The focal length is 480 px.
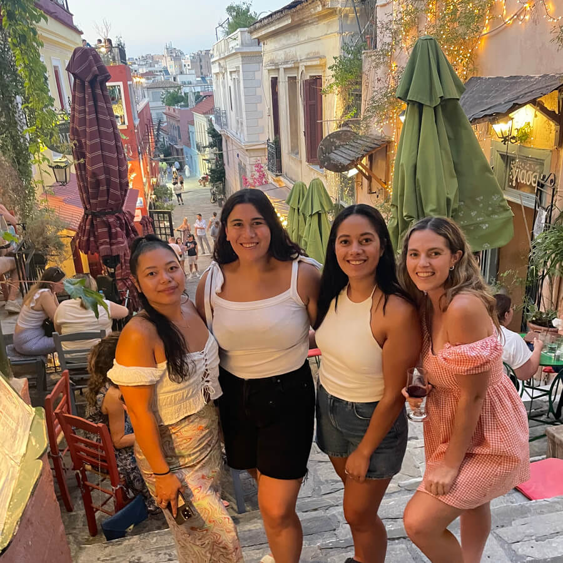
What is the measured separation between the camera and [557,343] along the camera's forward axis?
379 centimetres

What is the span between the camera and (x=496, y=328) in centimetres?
173

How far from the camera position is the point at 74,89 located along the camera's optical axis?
5148mm

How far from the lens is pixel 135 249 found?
1870 millimetres

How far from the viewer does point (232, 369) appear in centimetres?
197

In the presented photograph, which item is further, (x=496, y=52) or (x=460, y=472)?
(x=496, y=52)

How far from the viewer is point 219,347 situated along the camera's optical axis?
77.8 inches

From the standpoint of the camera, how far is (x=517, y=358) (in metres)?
3.19

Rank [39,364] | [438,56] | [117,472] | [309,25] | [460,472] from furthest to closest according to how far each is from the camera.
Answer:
1. [309,25]
2. [39,364]
3. [438,56]
4. [117,472]
5. [460,472]

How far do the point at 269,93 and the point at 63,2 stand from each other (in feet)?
19.3

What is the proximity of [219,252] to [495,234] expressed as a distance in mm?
2511

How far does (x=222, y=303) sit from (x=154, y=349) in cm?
33

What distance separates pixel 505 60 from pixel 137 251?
4612mm

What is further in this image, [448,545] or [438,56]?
[438,56]

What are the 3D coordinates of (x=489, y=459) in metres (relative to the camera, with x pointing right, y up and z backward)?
(0.73, -0.63, -1.68)

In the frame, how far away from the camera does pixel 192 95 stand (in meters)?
44.0

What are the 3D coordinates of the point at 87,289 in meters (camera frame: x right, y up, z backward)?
(-1.15, -0.05, -2.84)

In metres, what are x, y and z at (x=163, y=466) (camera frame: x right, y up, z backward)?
(-0.45, -0.71, -1.84)

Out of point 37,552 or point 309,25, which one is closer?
point 37,552

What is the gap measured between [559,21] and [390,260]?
140 inches

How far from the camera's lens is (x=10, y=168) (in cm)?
594

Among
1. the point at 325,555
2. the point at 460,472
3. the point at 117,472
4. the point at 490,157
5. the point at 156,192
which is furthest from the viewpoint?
the point at 156,192

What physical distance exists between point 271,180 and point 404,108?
922 cm
